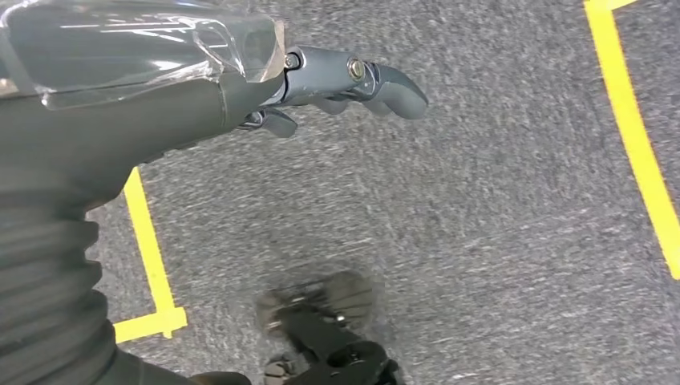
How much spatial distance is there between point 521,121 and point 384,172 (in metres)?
0.223

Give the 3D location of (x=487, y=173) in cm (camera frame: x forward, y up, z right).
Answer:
(53.1, 2.5, 22.5)

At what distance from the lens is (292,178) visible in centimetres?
54.8

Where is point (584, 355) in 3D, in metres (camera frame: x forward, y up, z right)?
(0.529, -0.257, 0.377)

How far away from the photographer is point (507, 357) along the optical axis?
21.11 inches

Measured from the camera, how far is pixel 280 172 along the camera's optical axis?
548 mm

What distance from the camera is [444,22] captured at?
20.76 inches

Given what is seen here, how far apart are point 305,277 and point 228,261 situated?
12.7cm

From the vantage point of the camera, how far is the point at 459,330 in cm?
54.0

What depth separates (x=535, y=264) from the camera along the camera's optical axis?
1.739 feet

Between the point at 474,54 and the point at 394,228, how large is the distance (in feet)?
0.963

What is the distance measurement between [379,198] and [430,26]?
10.88 inches

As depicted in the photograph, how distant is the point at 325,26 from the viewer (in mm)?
537

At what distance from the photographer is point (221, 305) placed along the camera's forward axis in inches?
22.03

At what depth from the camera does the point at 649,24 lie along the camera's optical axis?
50.8 cm

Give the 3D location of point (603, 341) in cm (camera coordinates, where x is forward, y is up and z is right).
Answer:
(52.7, -23.3, 40.5)

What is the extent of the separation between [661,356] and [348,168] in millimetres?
555

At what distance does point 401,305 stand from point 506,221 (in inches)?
8.18
